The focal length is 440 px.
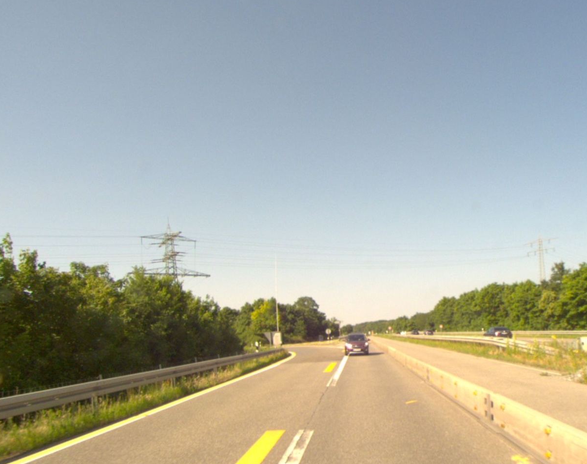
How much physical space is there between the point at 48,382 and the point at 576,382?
54.8ft

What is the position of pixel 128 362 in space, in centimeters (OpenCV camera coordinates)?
(-622, 505, 1750)

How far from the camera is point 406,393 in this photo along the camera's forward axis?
10572 millimetres

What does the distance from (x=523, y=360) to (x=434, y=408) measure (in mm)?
10987

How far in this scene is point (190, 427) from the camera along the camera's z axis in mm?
8207

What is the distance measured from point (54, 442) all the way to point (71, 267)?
58.1 feet

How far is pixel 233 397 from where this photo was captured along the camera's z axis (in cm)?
1194

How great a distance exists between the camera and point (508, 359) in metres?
18.2

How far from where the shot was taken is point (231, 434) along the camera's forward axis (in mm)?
7275

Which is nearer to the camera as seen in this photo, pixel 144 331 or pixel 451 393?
pixel 451 393

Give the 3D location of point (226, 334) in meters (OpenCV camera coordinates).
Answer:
(-5.07, 8.19, 35.58)

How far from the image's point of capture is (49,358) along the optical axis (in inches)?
575

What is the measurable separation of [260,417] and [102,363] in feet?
33.0

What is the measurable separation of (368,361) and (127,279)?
43.7 feet

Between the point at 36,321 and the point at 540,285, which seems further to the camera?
the point at 540,285

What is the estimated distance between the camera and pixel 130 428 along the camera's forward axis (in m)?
8.37

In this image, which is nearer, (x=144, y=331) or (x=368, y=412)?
(x=368, y=412)

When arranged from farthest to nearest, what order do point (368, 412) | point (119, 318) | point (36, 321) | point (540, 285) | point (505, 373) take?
point (540, 285)
point (119, 318)
point (36, 321)
point (505, 373)
point (368, 412)

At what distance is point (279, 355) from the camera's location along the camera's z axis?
3064cm

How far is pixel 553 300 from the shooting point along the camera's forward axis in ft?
173

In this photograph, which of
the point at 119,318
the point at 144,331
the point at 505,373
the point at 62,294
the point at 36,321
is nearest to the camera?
the point at 505,373

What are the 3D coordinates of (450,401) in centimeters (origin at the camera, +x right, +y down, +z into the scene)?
(340, 357, 866)

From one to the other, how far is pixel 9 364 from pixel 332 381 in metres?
9.41
